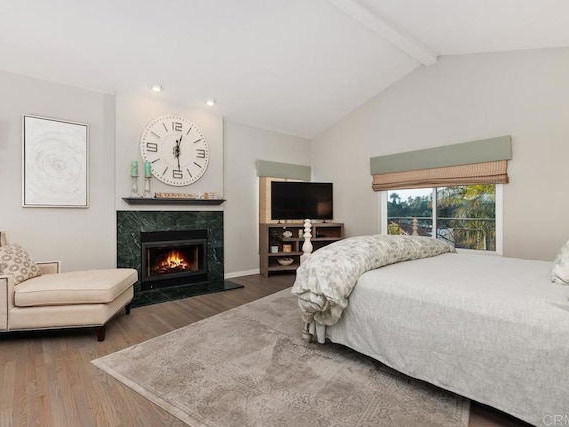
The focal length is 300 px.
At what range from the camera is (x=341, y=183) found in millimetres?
5074

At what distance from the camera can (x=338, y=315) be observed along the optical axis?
194cm

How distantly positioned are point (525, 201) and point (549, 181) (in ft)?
0.93

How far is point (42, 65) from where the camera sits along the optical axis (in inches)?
115

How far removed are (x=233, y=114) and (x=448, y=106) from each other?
114 inches

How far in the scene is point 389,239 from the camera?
2279mm

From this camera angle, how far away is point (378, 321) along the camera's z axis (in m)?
1.81

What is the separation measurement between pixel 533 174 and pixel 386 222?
1.78 m

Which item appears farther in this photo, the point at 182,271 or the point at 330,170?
the point at 330,170

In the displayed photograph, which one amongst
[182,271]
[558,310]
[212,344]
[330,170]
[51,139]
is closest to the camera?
[558,310]

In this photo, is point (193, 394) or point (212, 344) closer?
point (193, 394)

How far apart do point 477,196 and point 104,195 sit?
14.9 feet

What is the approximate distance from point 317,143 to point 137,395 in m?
4.72

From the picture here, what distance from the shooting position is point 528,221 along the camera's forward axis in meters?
3.33

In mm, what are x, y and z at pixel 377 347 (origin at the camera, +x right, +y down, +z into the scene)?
(562, 813, 1826)

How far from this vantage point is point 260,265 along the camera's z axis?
15.7 ft

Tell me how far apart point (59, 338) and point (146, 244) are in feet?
5.05

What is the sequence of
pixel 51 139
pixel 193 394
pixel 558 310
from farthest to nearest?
pixel 51 139 > pixel 193 394 > pixel 558 310

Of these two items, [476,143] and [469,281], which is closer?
[469,281]

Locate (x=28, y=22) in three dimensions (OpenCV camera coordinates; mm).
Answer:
(-2166, -1614, 2445)

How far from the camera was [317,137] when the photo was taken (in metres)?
5.49

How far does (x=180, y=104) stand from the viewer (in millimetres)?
3979

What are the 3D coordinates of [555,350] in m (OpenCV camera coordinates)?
(1.11, 0.56, 1.26)
